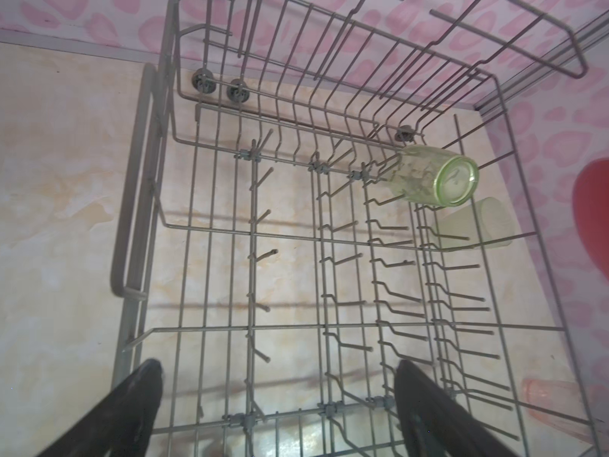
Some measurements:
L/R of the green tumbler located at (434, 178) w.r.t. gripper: right
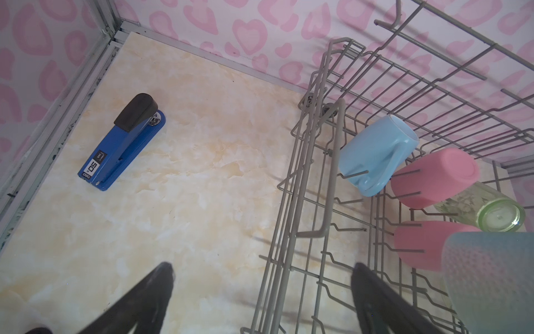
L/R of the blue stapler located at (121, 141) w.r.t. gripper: left
